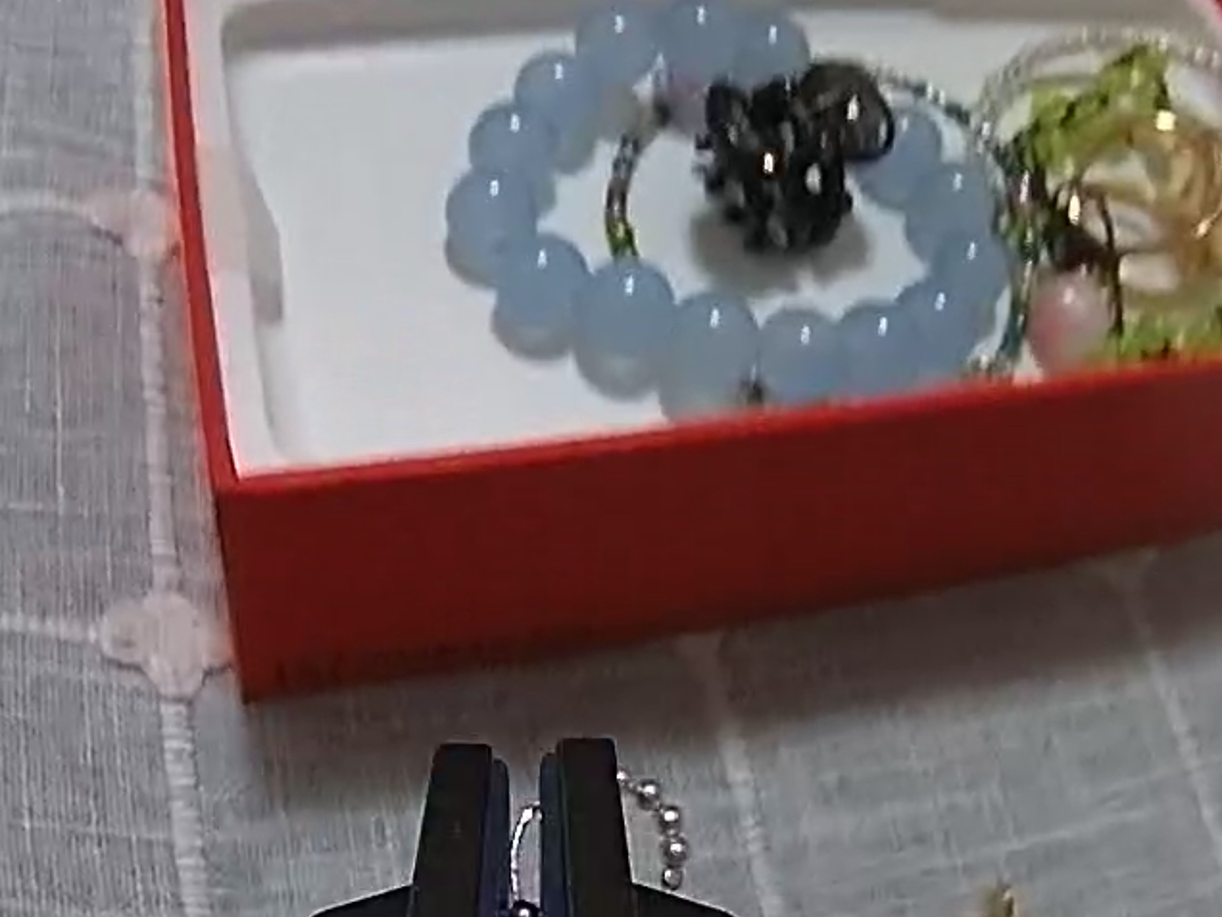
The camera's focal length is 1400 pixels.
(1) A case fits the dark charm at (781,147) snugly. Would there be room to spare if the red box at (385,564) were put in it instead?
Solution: no
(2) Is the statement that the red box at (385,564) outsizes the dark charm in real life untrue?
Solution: no
